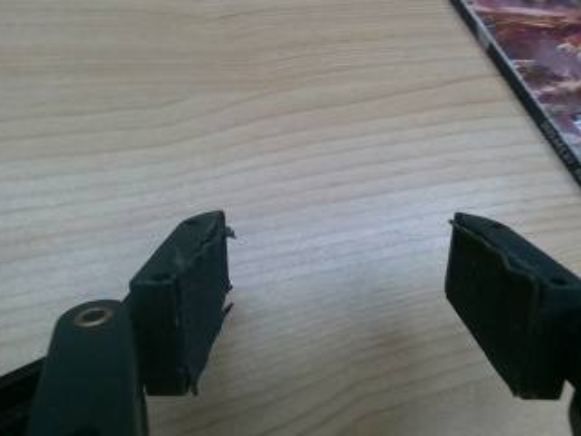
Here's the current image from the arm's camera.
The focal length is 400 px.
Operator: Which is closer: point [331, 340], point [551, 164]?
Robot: point [331, 340]
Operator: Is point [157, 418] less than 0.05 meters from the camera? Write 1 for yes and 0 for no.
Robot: 0
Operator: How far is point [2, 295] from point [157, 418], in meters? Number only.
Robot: 0.056
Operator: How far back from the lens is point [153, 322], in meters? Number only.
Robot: 0.068
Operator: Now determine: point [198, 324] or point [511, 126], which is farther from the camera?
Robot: point [511, 126]
